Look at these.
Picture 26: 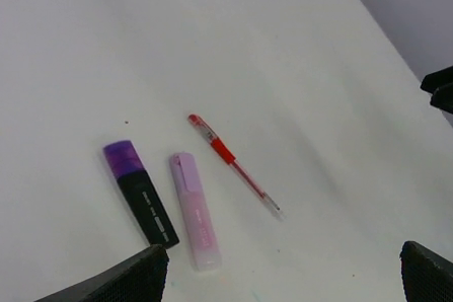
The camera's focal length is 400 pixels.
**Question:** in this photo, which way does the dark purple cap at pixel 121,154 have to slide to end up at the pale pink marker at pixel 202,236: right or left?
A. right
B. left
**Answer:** A

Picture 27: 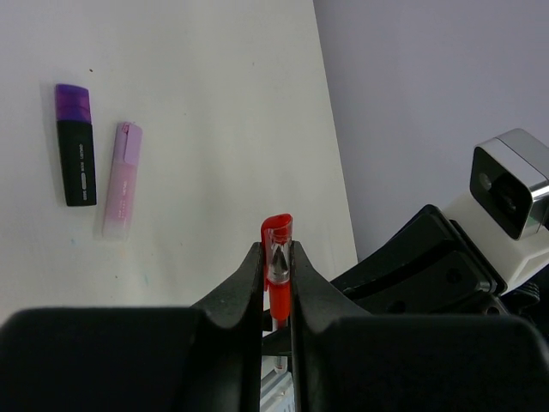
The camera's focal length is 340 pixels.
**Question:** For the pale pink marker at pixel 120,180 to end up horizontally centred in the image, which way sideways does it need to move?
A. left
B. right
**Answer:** B

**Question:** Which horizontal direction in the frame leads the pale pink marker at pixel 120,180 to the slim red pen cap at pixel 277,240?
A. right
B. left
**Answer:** A

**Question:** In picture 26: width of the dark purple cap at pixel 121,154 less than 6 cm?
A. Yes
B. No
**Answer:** A

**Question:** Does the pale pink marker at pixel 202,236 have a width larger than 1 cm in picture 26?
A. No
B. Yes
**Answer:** B

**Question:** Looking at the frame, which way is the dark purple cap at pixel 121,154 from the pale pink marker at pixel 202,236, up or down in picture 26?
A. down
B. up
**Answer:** B

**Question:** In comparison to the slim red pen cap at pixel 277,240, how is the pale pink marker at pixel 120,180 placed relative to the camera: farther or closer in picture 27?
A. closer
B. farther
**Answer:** B

